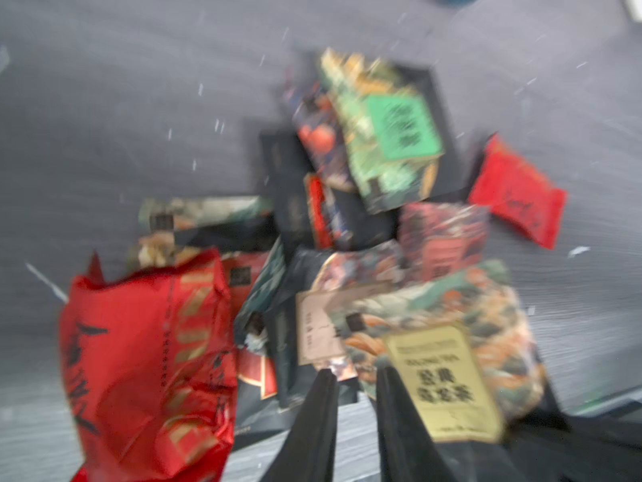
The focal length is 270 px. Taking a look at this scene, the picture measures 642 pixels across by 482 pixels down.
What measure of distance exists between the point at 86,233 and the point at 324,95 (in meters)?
0.124

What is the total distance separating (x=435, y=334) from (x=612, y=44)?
0.416m

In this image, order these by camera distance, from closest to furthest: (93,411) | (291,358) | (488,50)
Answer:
1. (93,411)
2. (291,358)
3. (488,50)

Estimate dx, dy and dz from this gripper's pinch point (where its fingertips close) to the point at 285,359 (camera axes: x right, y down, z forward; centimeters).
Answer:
(-2.6, 0.3, 3.2)

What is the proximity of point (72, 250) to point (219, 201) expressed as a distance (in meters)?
0.062

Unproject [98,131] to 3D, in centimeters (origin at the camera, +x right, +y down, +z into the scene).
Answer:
(-9.8, -4.6, 12.9)

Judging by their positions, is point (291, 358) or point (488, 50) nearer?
point (291, 358)

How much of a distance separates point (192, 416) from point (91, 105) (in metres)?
0.130

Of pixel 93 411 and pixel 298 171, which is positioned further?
pixel 298 171

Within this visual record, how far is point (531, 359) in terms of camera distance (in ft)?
0.285

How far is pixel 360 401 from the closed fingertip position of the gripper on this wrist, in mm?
96

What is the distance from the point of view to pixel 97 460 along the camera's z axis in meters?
0.094

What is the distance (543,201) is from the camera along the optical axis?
0.215 m

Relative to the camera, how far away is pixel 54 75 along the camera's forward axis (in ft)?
0.407

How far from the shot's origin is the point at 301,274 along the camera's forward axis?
0.128 metres

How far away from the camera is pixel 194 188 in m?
0.142

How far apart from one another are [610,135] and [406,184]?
1.059 ft

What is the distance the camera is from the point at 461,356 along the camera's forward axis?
0.309 feet

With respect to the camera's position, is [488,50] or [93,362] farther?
[488,50]

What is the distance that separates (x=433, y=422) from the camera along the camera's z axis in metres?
0.103

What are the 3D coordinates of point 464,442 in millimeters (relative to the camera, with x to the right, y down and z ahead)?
(55, 72, 99)

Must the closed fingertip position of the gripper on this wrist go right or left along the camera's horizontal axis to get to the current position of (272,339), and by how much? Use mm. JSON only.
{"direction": "left", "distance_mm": 32}

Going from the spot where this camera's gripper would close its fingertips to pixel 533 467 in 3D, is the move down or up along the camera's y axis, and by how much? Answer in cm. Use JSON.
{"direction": "down", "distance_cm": 2.6}

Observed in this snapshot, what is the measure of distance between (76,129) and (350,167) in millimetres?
120

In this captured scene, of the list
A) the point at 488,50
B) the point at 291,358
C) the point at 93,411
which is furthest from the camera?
the point at 488,50

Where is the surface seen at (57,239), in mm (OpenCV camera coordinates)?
(-111, -1, 127)

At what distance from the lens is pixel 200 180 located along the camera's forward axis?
14.3 cm
